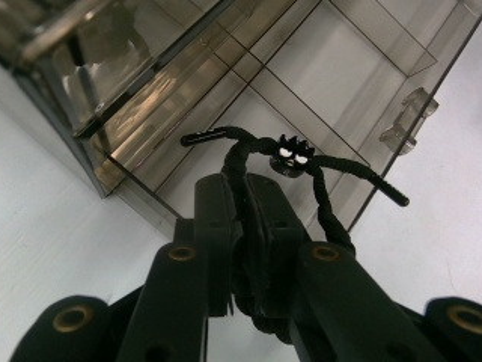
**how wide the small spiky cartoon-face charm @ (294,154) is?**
1.0 cm

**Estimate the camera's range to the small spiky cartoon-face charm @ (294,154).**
10.5 cm

